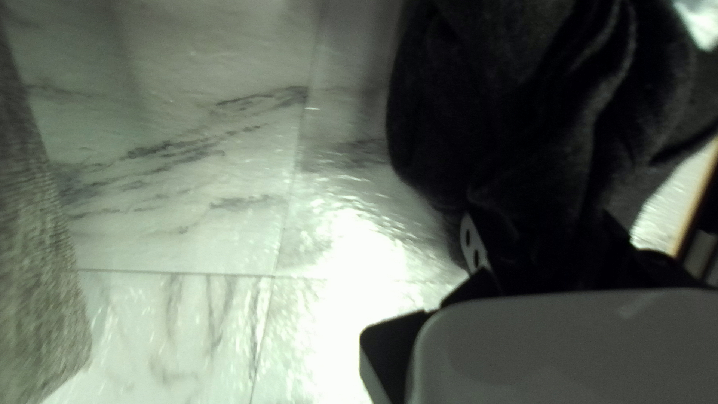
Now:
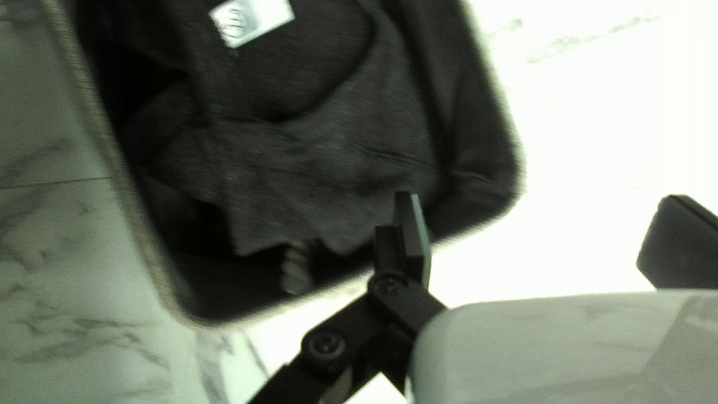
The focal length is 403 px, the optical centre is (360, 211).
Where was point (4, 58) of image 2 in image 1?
out of view
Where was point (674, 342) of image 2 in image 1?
on the gripper
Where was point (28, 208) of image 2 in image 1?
out of view
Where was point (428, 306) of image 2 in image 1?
on the gripper
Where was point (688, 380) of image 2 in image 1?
on the gripper
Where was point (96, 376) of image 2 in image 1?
out of view
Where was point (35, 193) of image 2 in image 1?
out of view
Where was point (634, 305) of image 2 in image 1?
on the gripper
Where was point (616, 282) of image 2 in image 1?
out of view
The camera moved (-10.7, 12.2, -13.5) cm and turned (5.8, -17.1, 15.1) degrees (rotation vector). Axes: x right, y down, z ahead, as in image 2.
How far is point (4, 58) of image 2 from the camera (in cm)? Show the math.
In image 1: out of view, so can't triangulate
Estimated depth ≈ 27.9 cm
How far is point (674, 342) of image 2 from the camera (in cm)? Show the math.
In image 1: it moves with the camera, so can't triangulate
Estimated depth ≈ 6.8 cm
